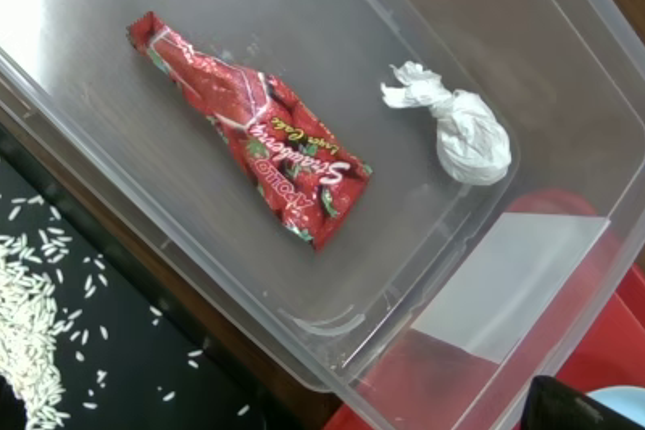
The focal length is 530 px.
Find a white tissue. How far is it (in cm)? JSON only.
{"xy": [474, 155], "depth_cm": 26.9}
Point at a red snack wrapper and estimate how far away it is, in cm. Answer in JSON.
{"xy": [310, 176], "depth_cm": 26.0}
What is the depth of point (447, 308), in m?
0.250
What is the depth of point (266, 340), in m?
0.260
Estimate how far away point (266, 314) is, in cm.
16.8
